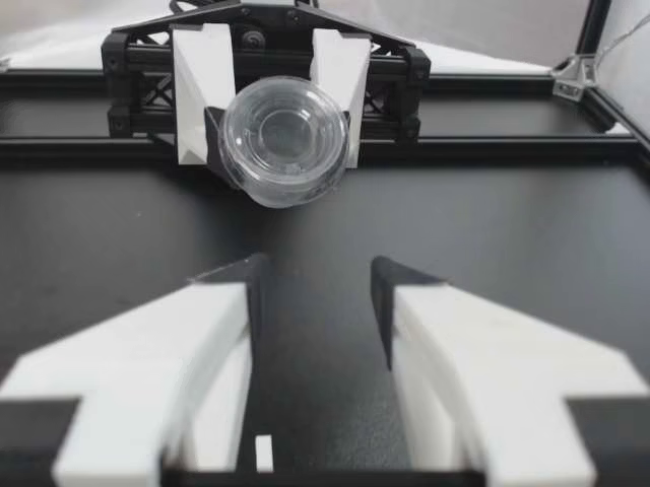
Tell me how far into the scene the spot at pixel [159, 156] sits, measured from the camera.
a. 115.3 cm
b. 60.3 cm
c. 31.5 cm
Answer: b.
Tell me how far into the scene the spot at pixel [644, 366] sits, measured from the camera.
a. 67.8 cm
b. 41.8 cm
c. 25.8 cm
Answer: b.
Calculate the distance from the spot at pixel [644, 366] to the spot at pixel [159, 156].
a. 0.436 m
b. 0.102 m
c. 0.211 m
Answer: a.
